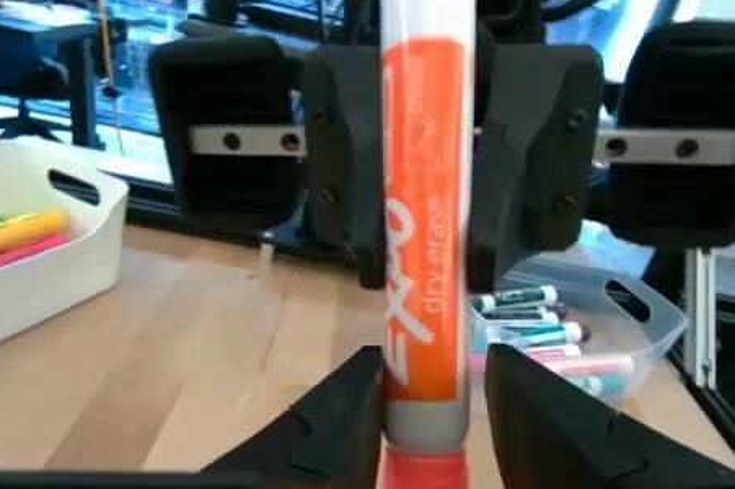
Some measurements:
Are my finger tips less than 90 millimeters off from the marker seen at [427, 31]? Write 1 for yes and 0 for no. 1
